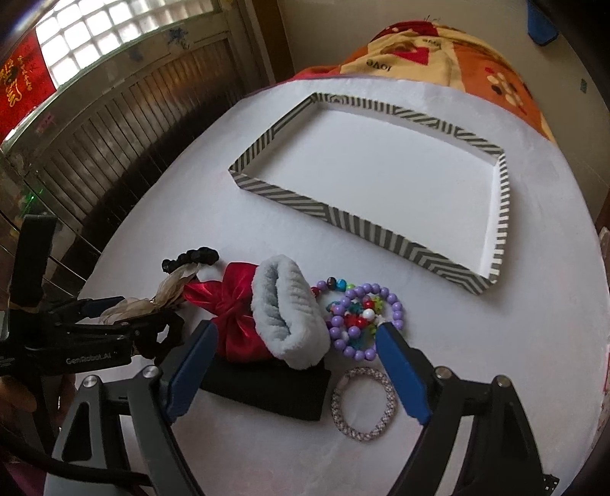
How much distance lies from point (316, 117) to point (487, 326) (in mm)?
395

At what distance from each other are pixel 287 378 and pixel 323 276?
0.101 m

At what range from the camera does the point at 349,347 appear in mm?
162

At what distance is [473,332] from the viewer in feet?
0.528

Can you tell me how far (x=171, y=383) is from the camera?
66mm

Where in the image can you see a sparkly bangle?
[364, 405]

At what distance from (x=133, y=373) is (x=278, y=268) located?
21.6 centimetres

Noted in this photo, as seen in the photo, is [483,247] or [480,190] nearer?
[483,247]

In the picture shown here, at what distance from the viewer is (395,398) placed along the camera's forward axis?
0.497 ft

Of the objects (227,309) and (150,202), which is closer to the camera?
(227,309)

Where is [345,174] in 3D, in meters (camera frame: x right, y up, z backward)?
(0.066, 0.111, -0.283)

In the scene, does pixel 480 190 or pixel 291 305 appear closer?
pixel 291 305

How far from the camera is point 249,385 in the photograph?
15.8cm

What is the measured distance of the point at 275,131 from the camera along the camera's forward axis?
1.031 feet

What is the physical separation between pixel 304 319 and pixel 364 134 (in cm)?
30.9

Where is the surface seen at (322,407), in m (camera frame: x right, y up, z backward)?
(0.021, -0.112, -0.153)

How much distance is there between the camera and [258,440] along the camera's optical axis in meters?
0.153

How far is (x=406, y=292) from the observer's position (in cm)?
19.5
